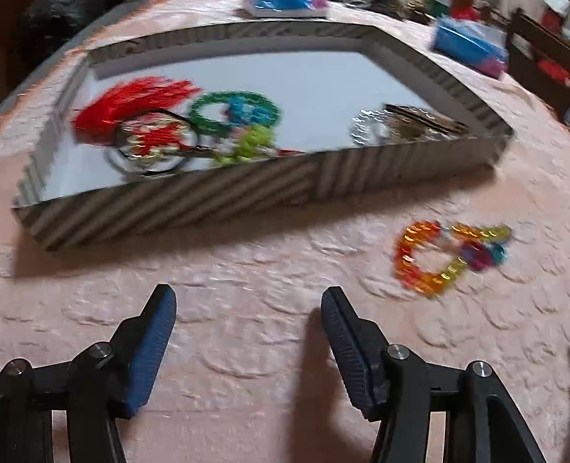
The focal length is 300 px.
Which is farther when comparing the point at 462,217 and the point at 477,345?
the point at 462,217

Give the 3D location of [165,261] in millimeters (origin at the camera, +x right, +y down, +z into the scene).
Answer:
(-56, 14, 135)

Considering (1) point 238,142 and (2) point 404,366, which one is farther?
(1) point 238,142

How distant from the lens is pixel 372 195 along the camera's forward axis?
17.2cm

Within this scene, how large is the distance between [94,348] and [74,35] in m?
0.829

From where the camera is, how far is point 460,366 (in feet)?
0.379

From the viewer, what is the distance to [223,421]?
0.097 metres

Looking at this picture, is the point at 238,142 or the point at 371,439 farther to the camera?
the point at 238,142

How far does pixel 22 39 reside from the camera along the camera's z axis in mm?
436

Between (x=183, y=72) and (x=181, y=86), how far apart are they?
0.035 meters

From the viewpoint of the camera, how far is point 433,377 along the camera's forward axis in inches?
2.94

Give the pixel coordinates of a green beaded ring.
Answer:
(234, 112)

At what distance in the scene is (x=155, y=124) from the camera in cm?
18.9

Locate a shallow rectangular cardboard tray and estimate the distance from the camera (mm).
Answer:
(177, 203), 131 mm

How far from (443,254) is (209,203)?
0.126m

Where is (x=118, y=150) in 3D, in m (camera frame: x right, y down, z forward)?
(-0.108, -0.053, 0.173)

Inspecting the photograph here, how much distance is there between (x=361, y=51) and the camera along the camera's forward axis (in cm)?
31.6

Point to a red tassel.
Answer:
(133, 105)

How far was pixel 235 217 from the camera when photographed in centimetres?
15.4

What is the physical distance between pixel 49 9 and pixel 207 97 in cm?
70.6
